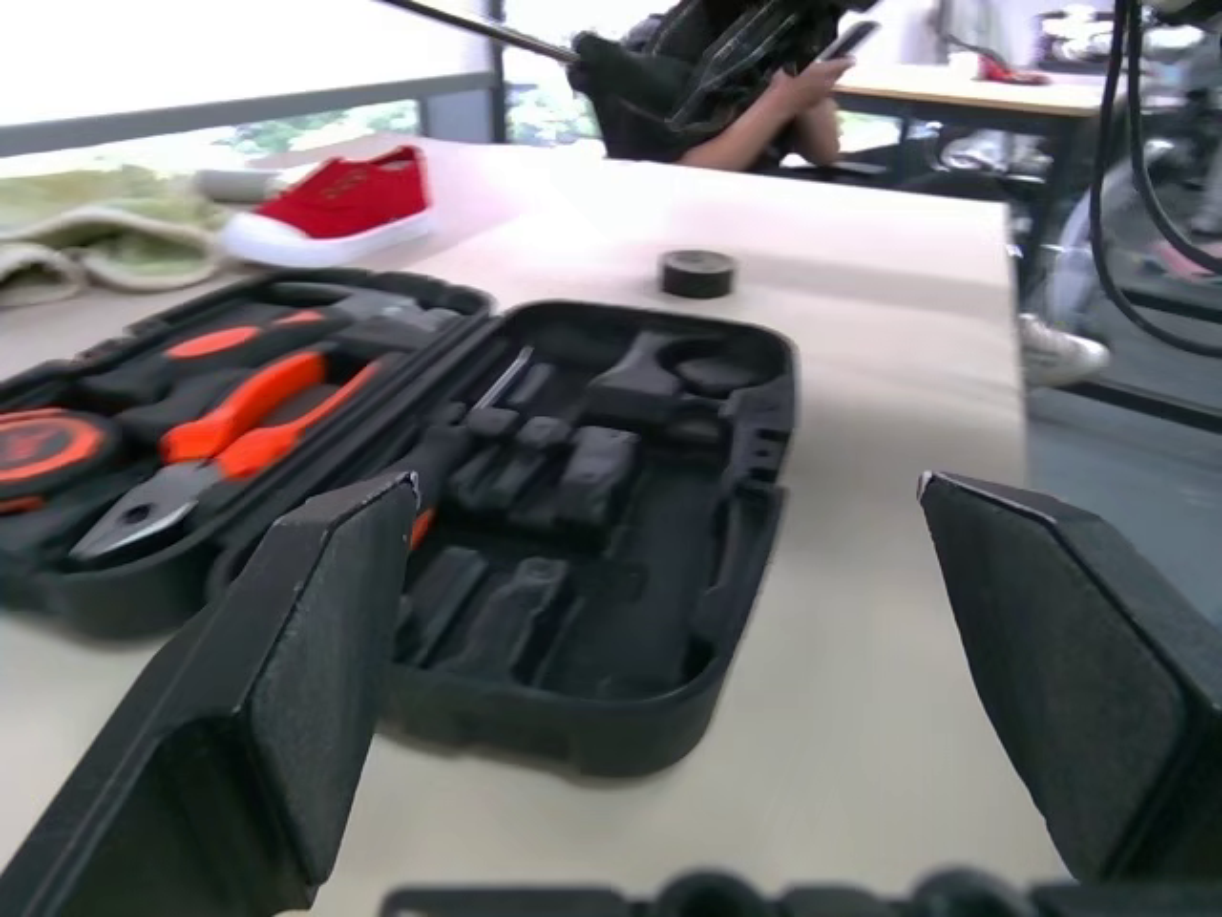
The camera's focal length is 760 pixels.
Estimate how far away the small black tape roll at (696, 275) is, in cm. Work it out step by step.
Real size ~ 4.5 cm
Edge pixels: (661, 275), (734, 275)
Apparent size = 734 - 661 = 73 px
Depth = focal length * real size / apparent size = 760 * 4.5 / 73 = 46.8 cm
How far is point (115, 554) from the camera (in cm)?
21.2
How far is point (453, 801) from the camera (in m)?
0.169
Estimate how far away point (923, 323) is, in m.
0.437
